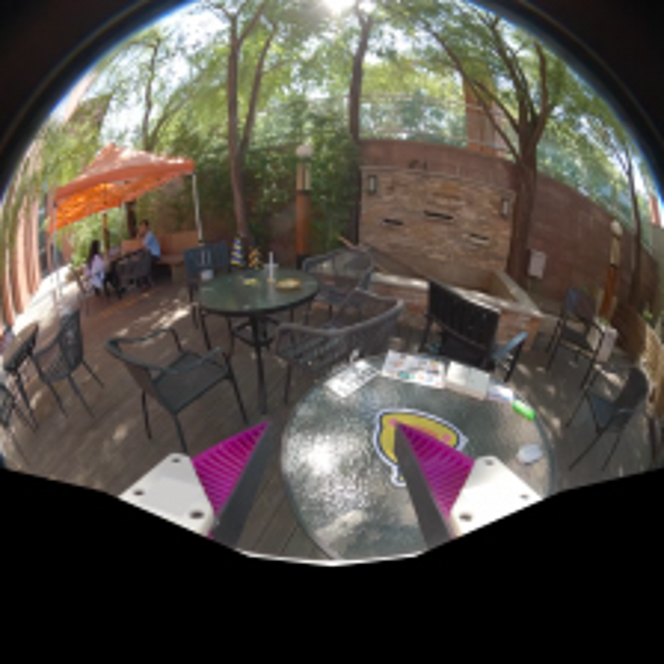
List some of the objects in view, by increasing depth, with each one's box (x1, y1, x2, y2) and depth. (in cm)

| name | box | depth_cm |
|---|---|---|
| round glass patio table | [282, 376, 554, 560] | 47.4 |
| white computer mouse | [519, 445, 542, 465] | 47.9 |
| white book | [445, 362, 489, 400] | 73.6 |
| colorful magazine | [382, 350, 445, 388] | 85.1 |
| black patio chair | [421, 282, 501, 371] | 121.8 |
| black patio chair | [107, 329, 246, 454] | 123.8 |
| round glass patio table | [199, 267, 320, 412] | 142.3 |
| black patio chair | [184, 243, 231, 326] | 227.8 |
| black patio chair | [302, 249, 374, 317] | 269.5 |
| lamp post | [296, 145, 314, 264] | 300.1 |

